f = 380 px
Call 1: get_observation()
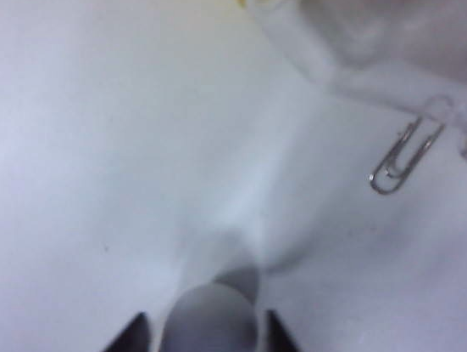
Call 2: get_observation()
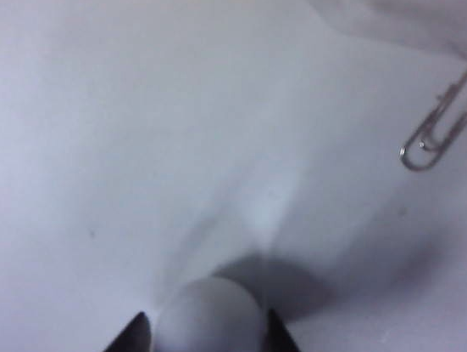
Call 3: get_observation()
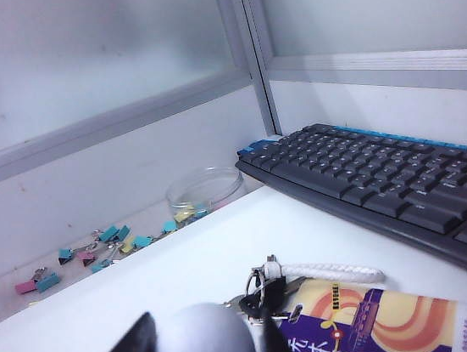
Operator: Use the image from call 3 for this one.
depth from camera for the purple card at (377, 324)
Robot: roughly 23.0cm
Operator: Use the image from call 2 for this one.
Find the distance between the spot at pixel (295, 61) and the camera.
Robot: roughly 8.8cm
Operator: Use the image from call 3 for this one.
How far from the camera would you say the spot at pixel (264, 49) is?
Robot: roughly 61.9cm
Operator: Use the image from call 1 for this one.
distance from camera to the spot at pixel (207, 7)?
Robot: roughly 10.3cm
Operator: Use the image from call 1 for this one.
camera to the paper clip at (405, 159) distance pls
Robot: roughly 10.6cm
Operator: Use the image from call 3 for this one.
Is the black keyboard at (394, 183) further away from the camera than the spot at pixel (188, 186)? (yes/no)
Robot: no
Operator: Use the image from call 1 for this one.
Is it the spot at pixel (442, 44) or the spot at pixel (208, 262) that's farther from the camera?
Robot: the spot at pixel (208, 262)
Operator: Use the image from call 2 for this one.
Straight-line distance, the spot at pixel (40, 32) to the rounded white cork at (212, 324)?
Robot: roughly 8.1cm
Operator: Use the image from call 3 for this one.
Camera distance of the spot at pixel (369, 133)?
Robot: roughly 45.6cm
